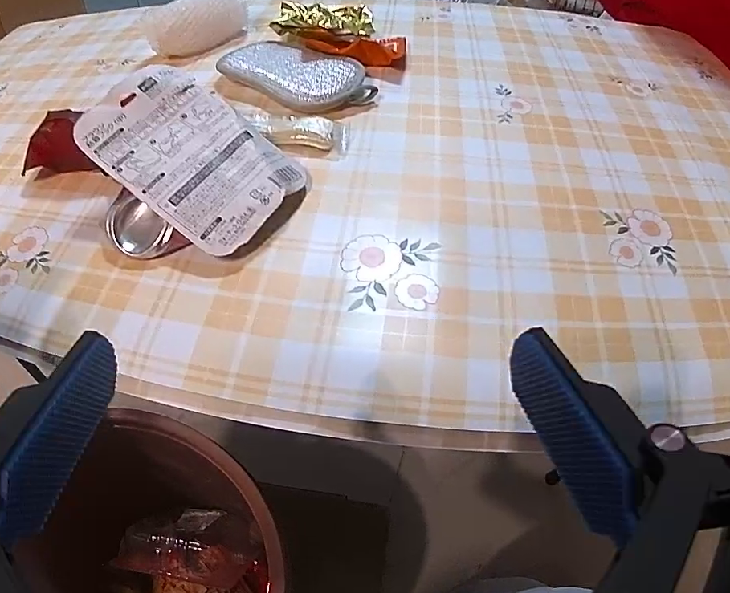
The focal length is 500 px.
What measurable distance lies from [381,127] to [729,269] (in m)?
0.314

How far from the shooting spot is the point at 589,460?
0.083m

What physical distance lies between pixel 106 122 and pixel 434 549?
2.170ft

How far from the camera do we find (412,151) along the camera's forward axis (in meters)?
0.383

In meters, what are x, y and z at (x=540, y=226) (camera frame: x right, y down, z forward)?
(0.124, -0.045, 0.331)

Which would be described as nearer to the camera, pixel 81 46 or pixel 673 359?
pixel 673 359

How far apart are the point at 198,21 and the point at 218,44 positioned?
0.042 metres

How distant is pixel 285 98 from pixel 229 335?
0.241 m

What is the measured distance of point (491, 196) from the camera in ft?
1.152

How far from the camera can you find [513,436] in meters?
0.248

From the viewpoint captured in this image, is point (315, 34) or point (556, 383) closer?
point (556, 383)

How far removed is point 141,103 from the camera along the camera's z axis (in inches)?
13.02

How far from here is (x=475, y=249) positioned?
0.321 meters

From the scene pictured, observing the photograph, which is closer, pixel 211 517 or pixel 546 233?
pixel 546 233

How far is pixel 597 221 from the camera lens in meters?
0.334

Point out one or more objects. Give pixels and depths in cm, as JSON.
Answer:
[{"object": "checked tablecloth", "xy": [555, 182], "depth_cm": 35.9}, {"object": "silver sponge", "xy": [294, 74], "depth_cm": 43.1}, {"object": "small metal dish", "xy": [137, 234], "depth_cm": 30.9}, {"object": "white printed card pack", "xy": [193, 158], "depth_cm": 32.7}, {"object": "red wrapper", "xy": [53, 146], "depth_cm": 34.6}, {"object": "brown bin", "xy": [161, 559], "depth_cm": 40.6}]

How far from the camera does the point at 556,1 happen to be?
1.243m

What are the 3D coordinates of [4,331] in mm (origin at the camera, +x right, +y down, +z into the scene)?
(-244, 36, 275)
